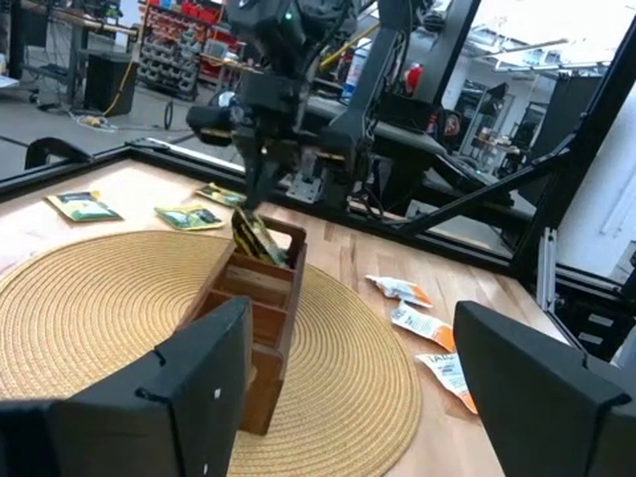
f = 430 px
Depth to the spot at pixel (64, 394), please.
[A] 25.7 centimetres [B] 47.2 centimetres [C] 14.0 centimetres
[A]
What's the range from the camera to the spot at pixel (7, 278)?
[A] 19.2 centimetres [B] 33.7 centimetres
[B]
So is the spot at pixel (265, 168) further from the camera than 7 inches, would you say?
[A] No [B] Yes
[B]
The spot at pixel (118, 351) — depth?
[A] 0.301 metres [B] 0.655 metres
[A]
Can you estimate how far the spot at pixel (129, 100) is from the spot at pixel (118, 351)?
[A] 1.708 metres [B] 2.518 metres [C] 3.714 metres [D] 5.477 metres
[C]
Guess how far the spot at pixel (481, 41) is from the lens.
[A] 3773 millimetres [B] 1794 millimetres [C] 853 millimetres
[A]
